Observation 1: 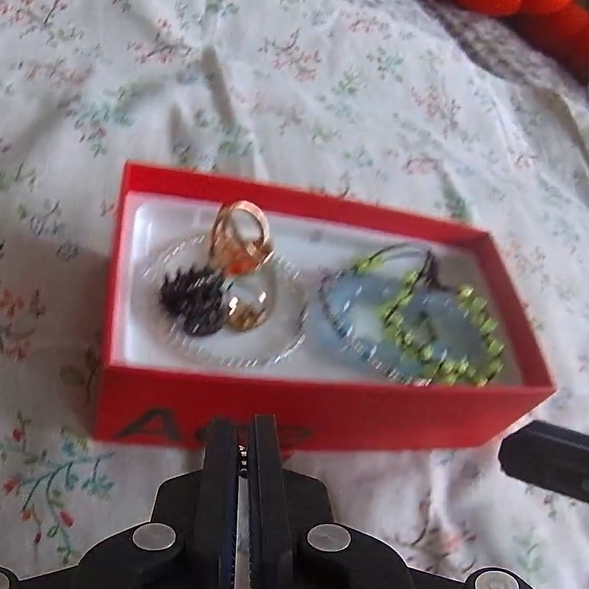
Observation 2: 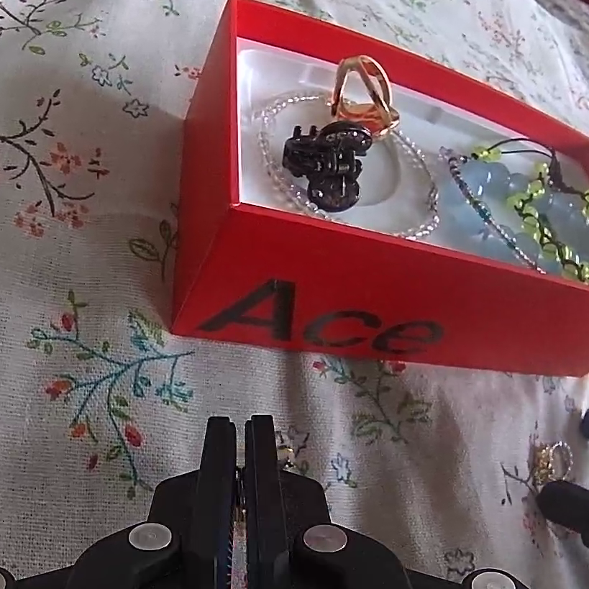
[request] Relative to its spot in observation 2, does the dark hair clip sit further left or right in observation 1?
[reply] left
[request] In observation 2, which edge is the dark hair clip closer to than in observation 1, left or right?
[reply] right
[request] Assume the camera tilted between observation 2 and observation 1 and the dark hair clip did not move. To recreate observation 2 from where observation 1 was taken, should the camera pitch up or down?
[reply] down
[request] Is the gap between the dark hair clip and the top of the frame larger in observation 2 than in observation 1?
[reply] no
